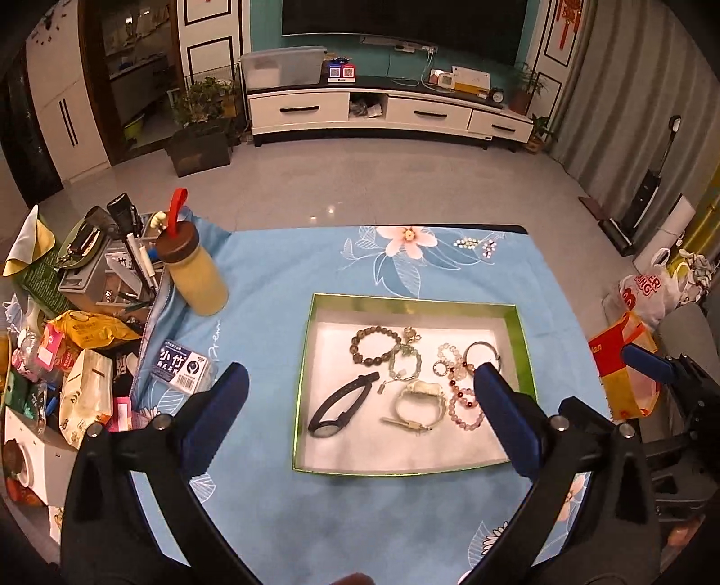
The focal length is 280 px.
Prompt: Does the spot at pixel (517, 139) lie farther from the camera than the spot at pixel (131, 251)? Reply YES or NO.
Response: YES.

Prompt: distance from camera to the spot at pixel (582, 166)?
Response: 166.5 cm.

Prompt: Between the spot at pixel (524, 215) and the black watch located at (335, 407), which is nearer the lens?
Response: The black watch located at (335, 407).

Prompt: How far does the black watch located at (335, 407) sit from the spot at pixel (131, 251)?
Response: 35.9 cm.

